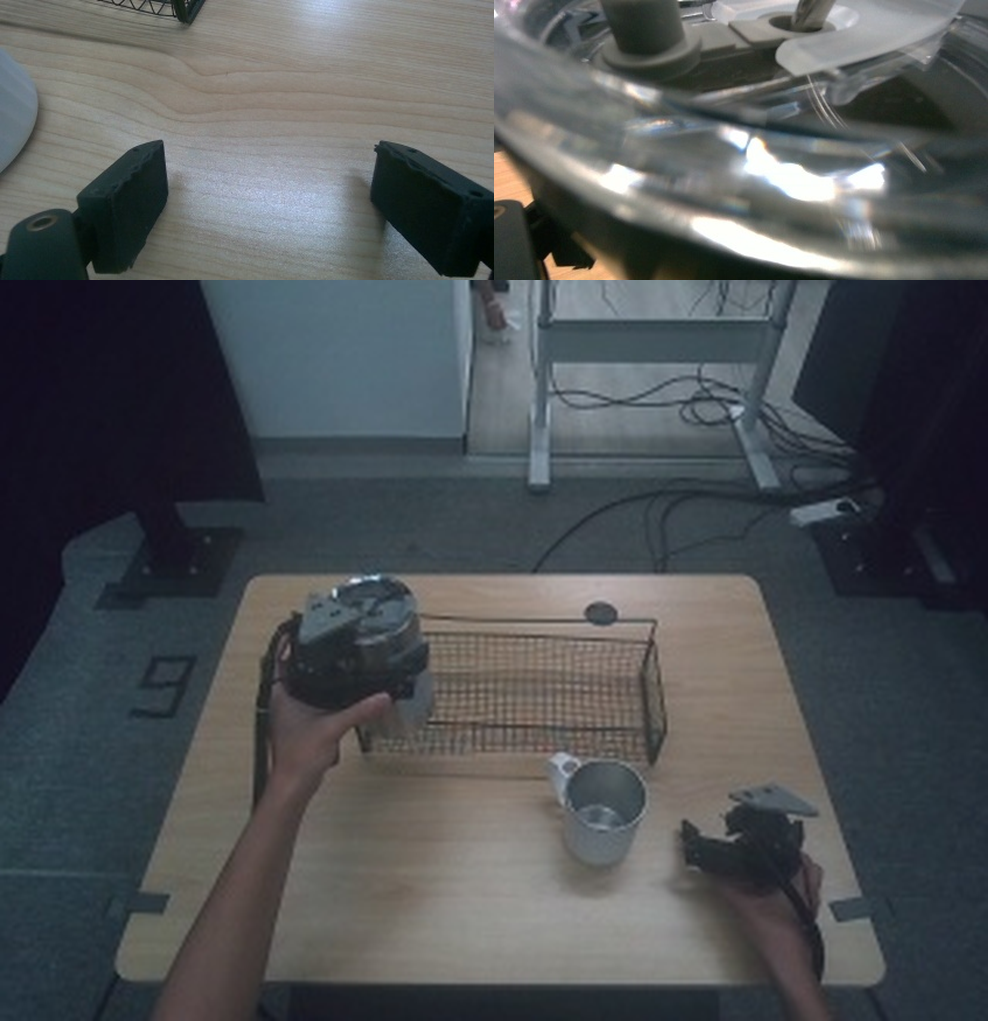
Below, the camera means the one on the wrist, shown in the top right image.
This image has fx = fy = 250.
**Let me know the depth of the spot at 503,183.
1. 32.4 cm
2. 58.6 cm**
1.

